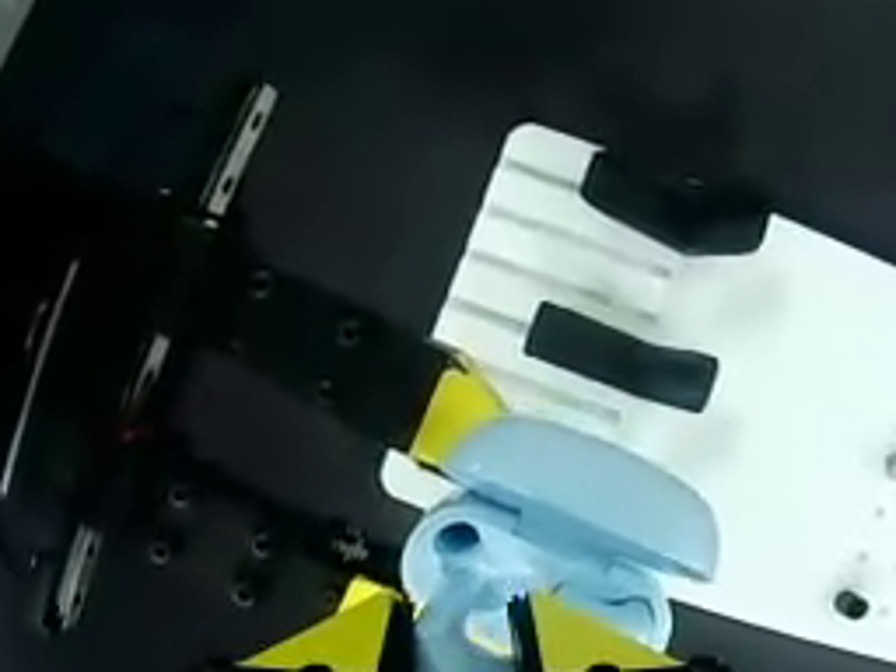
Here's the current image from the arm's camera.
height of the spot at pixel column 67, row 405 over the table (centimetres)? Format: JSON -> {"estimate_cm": 15.8}
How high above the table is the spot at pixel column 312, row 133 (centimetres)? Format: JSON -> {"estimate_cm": 0.0}
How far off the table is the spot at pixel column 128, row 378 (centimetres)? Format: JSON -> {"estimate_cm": 15.6}
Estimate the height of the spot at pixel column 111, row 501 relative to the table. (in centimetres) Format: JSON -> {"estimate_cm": 15.2}
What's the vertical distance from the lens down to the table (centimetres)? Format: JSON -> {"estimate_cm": 29.1}
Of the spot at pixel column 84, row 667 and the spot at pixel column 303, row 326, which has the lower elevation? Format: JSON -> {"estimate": "spot at pixel column 84, row 667"}
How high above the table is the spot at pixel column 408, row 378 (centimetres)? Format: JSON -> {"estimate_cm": 15.9}
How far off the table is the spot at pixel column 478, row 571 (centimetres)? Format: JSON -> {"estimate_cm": 16.2}
